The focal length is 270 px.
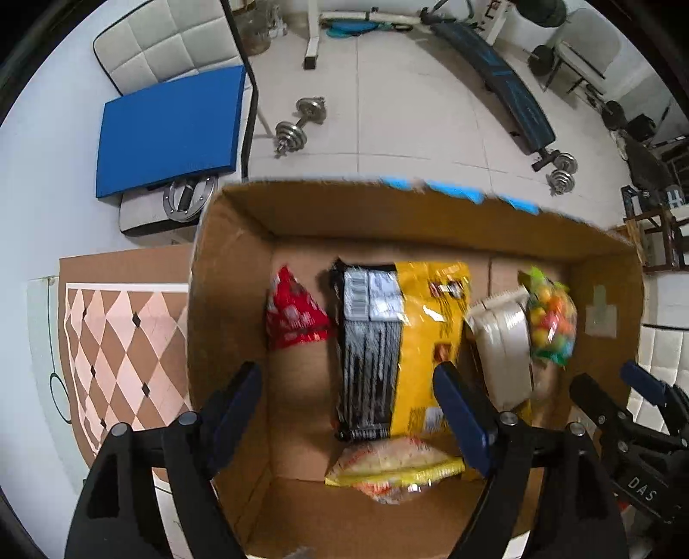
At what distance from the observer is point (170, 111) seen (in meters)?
0.42

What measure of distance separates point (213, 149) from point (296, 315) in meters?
0.51

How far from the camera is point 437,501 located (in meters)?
0.18

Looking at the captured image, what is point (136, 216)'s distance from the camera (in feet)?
1.73

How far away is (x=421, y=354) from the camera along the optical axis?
182 millimetres

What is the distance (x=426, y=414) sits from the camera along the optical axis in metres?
0.19

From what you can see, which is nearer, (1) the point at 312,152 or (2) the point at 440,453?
(2) the point at 440,453

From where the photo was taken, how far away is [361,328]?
18.2cm

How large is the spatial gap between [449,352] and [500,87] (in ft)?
4.48

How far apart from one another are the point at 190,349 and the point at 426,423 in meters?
0.18

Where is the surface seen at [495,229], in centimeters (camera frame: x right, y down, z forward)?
(10.2, -4.2, 15.7)

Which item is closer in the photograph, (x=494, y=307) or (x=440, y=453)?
(x=440, y=453)

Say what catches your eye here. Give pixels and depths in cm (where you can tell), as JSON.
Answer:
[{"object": "checked mat", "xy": [120, 357]}, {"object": "white quilted chair", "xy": [159, 41]}, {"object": "floor tiles", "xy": [387, 107], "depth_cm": 98.1}, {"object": "dumbbell", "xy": [300, 125], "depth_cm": 92.2}]

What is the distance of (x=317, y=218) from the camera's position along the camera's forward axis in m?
0.17

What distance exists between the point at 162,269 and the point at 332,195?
0.687ft

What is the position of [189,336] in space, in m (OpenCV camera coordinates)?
(-0.078, 0.023, 0.114)

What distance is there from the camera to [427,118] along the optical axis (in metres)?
0.98

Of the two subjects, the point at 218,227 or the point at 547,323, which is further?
the point at 547,323
